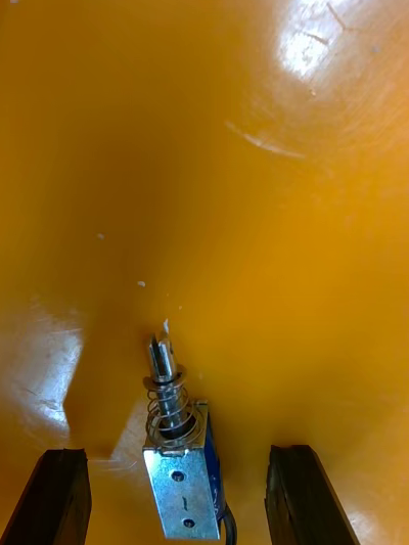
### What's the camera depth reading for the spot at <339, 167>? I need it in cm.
Around 6.9 centimetres.

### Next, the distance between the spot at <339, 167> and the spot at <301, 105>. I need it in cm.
They're about 1.2 centimetres apart.

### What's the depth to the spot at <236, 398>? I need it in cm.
Estimated at 9.3 centimetres.

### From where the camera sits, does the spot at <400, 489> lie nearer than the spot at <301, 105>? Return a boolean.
False

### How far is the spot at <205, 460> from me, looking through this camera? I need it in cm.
About 8.2 centimetres from the camera.

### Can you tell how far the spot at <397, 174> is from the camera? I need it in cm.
Close to 6.9 centimetres.

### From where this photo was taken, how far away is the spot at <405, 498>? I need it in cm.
Approximately 10.8 centimetres.

